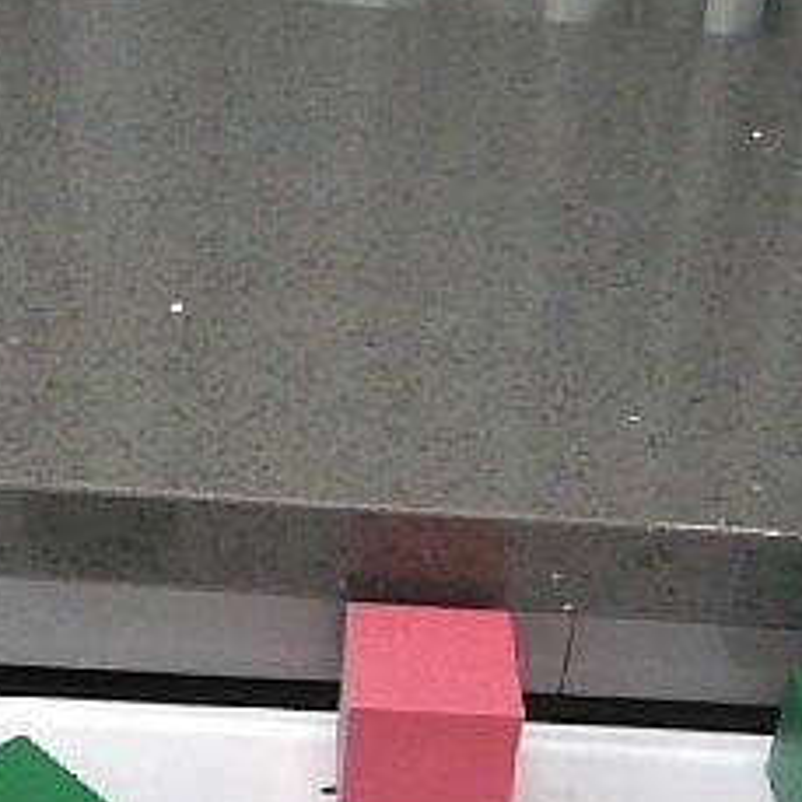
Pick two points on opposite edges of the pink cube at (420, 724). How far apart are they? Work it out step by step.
Physical size ~ 6.0 cm
Endpoints: (340, 720), (518, 729)
Size in pixels = sqrt((518 - 340)**2 + (729 - 720)**2) = 178 px
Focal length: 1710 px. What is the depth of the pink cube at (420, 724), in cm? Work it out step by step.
Depth = focal length * physical size / size in pixels = 1710 * 6.0 / 178 = 57.6 cm
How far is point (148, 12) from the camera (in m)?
1.097
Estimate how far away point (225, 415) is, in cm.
65.8
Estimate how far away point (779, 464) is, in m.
0.657
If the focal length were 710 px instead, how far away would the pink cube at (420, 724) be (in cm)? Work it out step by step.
Depth = focal length * physical size / size in pixels = 710 * 6.0 / 178 = 23.9 cm
